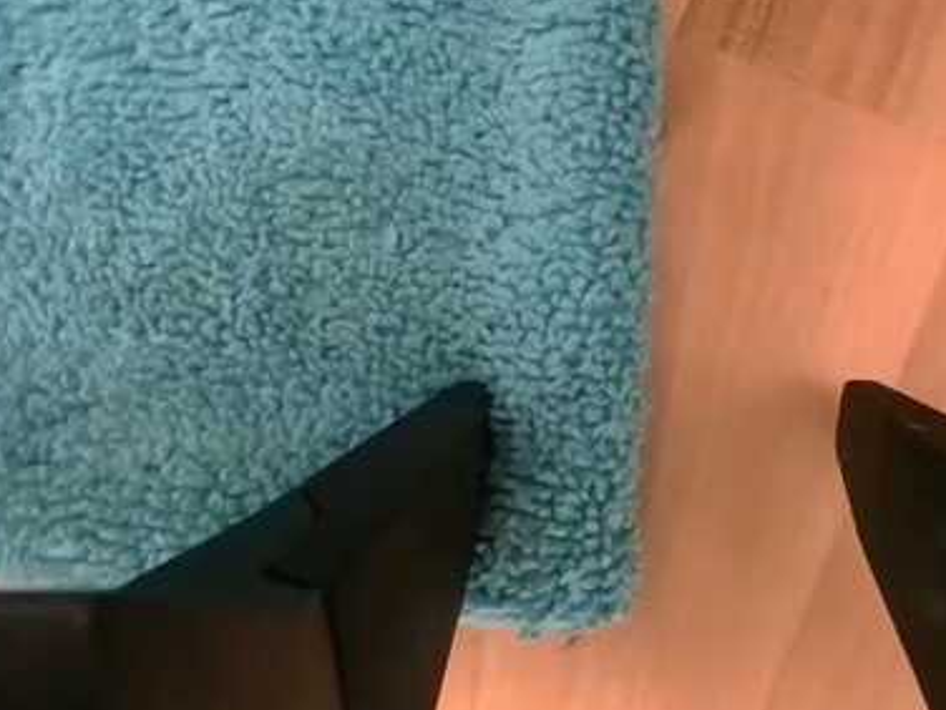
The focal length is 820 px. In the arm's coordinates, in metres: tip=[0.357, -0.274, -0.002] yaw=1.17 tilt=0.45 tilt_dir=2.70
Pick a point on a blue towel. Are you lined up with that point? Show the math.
Blue towel: pixel (210, 74)
Going straight down, the gripper lands at: (653, 426)
Gap right in the picture ≈ -0.061 m
Gap up in the picture ≈ 0.048 m
Picture right, in the arm's axes = (cos(yaw), sin(yaw)) = (cos(1.17), sin(1.17)) = (0.390, 0.921)
Picture up, in the arm's axes = (-sin(yaw), cos(yaw)) = (-0.921, 0.390)
Move = gap right × picture right + gap up × picture up = -0.061 × (0.390, 0.921) + 0.048 × (-0.921, 0.390) = (-0.068, -0.037) m
Target = tip + move = (0.357, -0.274) + (-0.068, -0.037) = (0.289, -0.311) m
Length of the move = √((-0.068)² + (-0.037)²) = 0.077 m
Lined up (within 0.02 m)? 0.077 ≥ 0.02, so no
